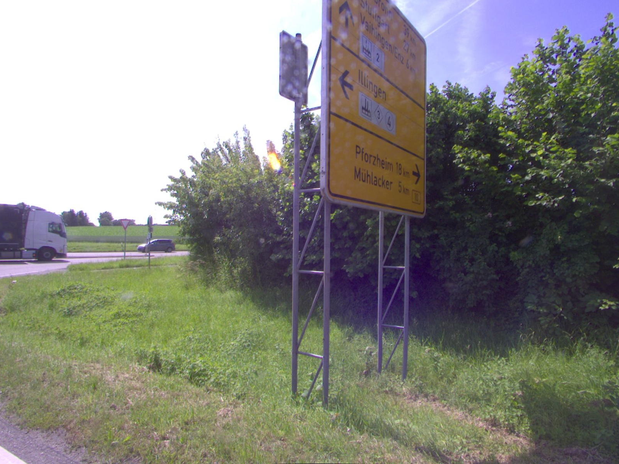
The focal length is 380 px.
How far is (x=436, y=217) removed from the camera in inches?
310

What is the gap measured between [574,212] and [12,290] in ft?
48.8

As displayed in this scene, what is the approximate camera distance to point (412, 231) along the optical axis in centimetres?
801

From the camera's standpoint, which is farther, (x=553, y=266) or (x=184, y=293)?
(x=184, y=293)

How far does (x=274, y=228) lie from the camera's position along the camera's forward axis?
1056cm

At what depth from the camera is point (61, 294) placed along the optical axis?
36.3ft

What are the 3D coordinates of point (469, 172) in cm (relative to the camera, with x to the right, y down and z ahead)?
(348, -125, 823)

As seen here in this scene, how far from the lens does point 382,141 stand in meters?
4.53

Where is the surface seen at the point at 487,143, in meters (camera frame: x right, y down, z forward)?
(3.50, -1.68, 7.43)

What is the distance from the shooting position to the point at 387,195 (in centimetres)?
465

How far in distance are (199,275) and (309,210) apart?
6.36 meters

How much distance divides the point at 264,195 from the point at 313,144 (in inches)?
277

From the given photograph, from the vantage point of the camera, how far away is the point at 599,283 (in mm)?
6041

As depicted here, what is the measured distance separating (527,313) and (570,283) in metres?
0.84

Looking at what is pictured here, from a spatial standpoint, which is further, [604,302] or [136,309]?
[136,309]

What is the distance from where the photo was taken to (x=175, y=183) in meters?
16.0

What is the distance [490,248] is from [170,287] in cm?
977

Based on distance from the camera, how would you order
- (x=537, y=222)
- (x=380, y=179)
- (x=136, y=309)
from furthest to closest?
(x=136, y=309)
(x=537, y=222)
(x=380, y=179)

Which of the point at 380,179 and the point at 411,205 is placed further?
the point at 411,205

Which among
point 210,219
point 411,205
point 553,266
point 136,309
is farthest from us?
point 210,219

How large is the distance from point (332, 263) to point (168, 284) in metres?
6.72

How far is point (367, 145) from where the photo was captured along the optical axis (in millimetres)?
4258

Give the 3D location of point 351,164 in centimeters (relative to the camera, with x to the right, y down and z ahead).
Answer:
(43, -67, 396)
